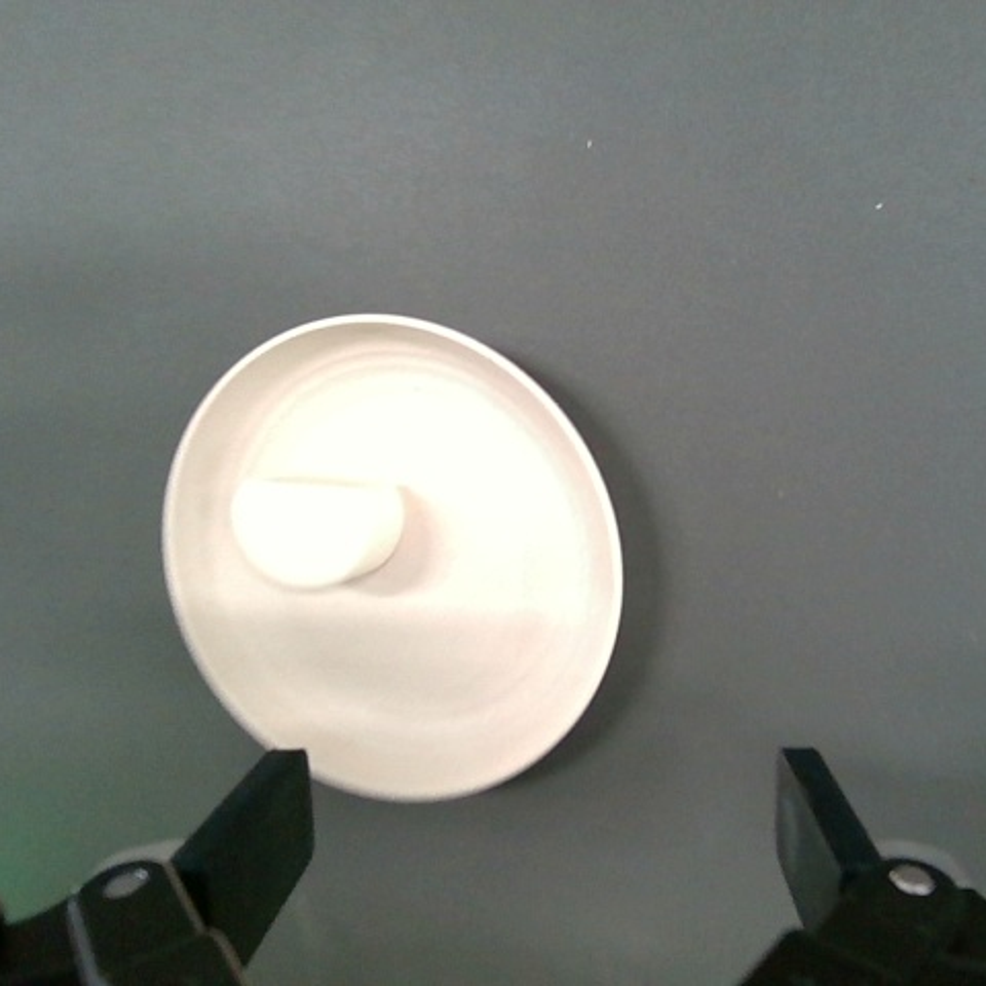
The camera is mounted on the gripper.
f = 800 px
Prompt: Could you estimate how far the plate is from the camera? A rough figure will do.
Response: 335 mm

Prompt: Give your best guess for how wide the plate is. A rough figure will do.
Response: 194 mm

